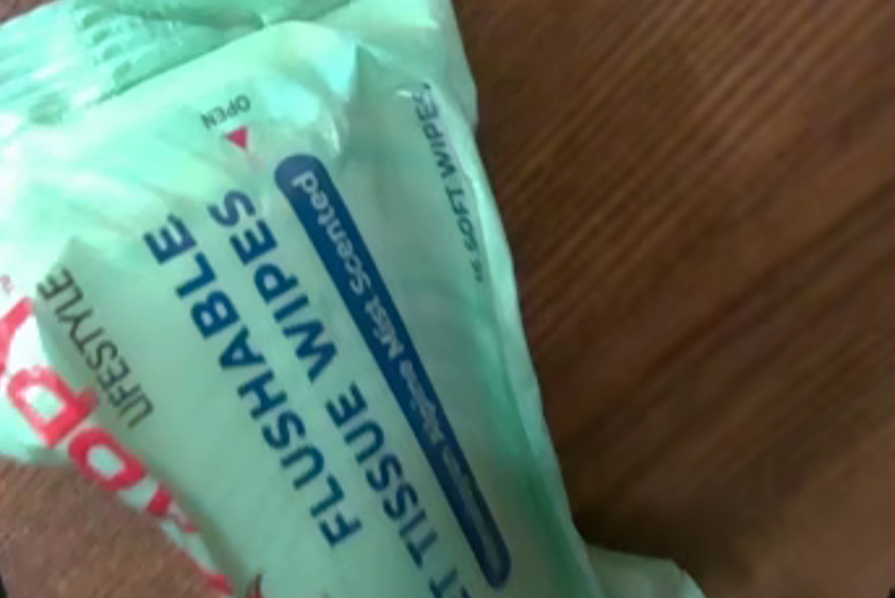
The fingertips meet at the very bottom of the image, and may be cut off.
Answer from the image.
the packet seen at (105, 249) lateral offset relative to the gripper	0.030 metres left.
